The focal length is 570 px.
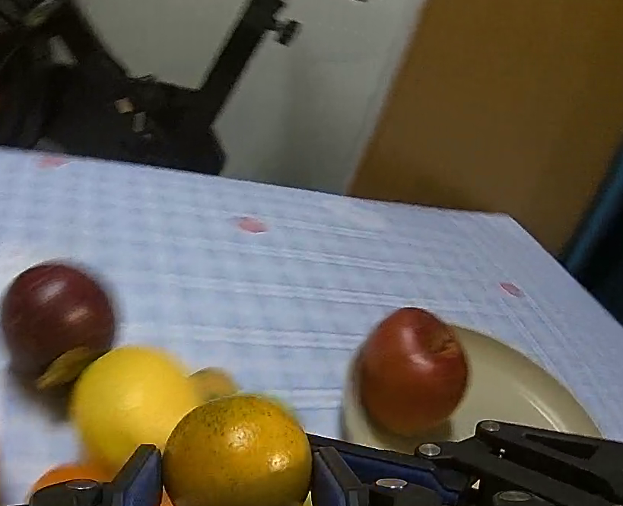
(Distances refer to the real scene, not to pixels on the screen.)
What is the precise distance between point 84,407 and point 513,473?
0.155 m

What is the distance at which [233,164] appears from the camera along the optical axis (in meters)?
1.369

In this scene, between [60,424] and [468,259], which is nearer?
[60,424]

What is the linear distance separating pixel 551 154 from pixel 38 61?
0.943 metres

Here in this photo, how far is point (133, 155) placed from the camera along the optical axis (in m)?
1.118

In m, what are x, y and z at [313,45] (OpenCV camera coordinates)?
(0.013, -0.475, 1.240)

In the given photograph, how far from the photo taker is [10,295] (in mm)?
220

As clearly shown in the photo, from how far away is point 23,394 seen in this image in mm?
238

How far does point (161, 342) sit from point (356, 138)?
1.097 meters

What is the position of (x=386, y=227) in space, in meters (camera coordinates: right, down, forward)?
(0.072, -0.025, 0.547)

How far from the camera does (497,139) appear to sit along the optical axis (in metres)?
0.697

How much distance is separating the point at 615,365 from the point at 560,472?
403 millimetres

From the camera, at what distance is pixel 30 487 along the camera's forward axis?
199mm

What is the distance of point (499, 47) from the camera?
643 millimetres

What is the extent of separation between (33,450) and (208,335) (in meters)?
0.131

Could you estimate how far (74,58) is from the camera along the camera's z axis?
100.6 centimetres

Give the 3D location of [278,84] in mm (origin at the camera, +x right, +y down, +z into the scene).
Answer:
(-68, -392, 1284)

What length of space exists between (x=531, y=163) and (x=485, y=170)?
0.064 m

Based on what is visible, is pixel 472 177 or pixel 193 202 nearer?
pixel 193 202

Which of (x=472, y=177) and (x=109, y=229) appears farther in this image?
(x=472, y=177)

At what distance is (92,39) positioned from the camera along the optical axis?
989 mm

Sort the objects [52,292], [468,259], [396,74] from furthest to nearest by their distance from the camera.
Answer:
1. [396,74]
2. [468,259]
3. [52,292]

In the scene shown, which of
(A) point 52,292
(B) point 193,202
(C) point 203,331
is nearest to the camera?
(A) point 52,292
